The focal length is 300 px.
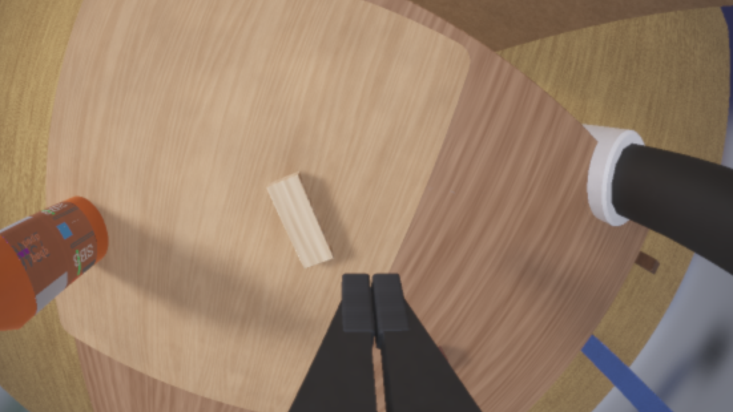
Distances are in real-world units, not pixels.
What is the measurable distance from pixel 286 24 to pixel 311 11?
1.7 cm

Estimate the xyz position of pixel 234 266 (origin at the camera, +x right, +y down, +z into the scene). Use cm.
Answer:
(-8.7, 4.1, 18.0)

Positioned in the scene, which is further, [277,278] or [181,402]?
[181,402]

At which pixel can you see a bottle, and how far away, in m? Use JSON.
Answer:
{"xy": [39, 269], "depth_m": 0.086}

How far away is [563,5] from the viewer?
0.42 metres

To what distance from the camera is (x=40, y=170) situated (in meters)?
0.82

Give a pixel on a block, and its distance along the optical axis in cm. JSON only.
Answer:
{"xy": [301, 219], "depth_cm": 16.6}

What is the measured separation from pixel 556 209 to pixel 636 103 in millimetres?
2007

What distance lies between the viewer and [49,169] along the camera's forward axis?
133 millimetres

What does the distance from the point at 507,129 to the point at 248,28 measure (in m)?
0.18

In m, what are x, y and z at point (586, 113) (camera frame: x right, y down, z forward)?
(1.162, -0.470, 1.207)

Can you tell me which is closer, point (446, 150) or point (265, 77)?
point (265, 77)

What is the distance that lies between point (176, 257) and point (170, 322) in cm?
6.3

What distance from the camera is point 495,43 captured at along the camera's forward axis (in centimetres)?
74.6

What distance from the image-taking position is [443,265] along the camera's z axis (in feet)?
0.68

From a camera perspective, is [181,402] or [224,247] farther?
[181,402]

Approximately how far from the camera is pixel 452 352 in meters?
0.24

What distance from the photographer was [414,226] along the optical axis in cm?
19.3

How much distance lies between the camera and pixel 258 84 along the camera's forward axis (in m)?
0.15
